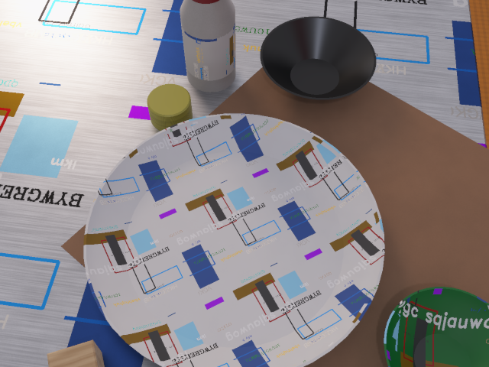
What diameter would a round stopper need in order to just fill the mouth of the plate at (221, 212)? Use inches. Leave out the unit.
8
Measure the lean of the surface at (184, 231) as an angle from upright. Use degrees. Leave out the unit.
90
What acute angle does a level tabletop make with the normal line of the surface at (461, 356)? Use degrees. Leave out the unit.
90
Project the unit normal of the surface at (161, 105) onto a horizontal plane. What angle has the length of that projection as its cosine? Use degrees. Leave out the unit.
90
